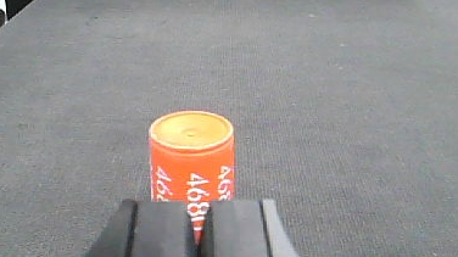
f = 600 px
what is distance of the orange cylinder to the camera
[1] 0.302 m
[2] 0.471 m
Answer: 1
